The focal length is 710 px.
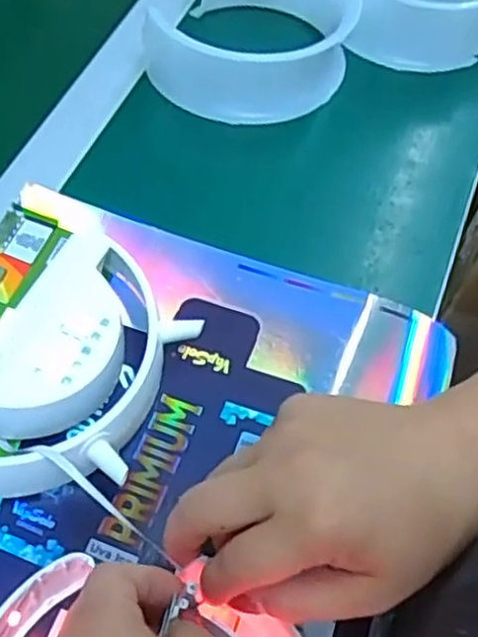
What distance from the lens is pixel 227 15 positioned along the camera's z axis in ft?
1.955

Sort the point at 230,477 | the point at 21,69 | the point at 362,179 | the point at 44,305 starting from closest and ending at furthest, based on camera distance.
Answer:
the point at 230,477 < the point at 44,305 < the point at 362,179 < the point at 21,69

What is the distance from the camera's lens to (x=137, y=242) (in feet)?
1.448

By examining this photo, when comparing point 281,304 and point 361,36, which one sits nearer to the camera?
point 281,304

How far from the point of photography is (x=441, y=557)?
268mm

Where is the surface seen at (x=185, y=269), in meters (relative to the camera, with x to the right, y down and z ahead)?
(-0.033, -0.030, 0.438)

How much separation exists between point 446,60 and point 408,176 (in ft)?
0.409

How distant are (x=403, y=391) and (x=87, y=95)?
1.054ft

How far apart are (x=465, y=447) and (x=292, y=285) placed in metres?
0.179

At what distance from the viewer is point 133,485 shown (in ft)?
1.158

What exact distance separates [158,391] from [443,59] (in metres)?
0.354

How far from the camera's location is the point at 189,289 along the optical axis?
1.417 ft

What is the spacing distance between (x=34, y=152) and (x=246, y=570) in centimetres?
36.1

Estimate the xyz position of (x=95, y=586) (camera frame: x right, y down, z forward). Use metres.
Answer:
(-0.054, 0.102, 0.259)

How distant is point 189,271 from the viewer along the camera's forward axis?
43.8 centimetres

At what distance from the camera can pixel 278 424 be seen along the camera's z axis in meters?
0.289

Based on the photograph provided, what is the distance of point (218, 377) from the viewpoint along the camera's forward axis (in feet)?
1.301

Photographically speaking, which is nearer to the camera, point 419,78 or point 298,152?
point 298,152

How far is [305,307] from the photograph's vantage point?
1.408ft

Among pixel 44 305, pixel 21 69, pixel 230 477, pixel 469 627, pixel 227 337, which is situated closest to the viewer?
pixel 469 627

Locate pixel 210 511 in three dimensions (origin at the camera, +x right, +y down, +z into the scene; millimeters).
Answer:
(-11, 77, 278)

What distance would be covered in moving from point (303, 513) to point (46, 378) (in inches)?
5.99

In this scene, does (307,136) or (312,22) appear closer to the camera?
(307,136)
